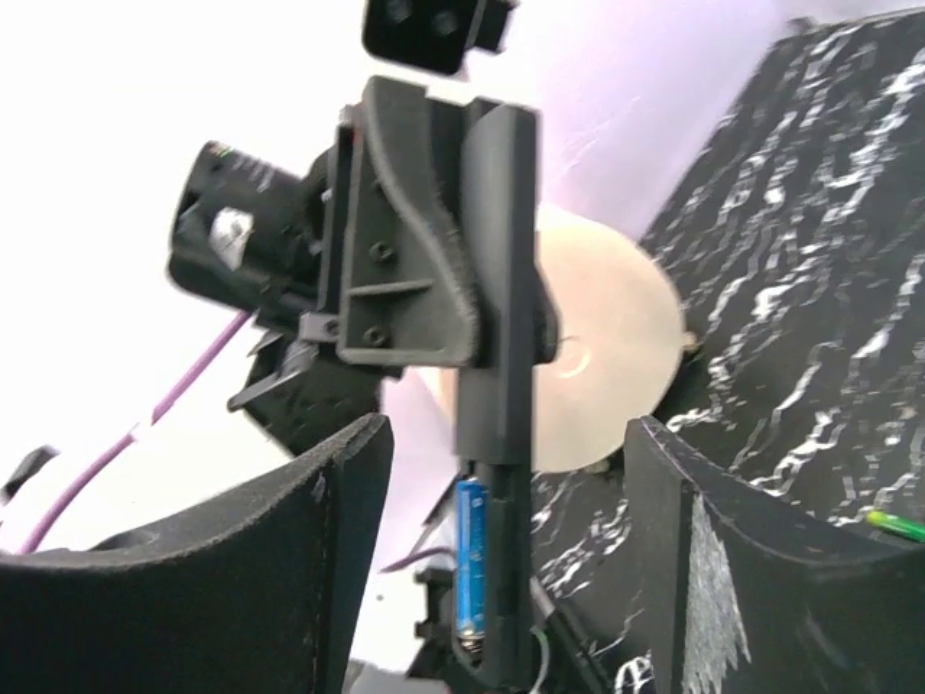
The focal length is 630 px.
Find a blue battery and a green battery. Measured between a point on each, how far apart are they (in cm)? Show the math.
Blue battery: at (470, 490), depth ≈ 16.8 cm
Green battery: at (886, 521), depth ≈ 41.0 cm
Difference across the image ≈ 25.9 cm
Depth difference = 41.0 - 16.8 = 24.2 cm
Distance = √(difference across the image² + depth difference²) = √(25.9² + 24.2²) = 35.4 cm
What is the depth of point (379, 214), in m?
0.218
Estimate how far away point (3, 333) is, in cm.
62.5
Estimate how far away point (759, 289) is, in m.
0.612
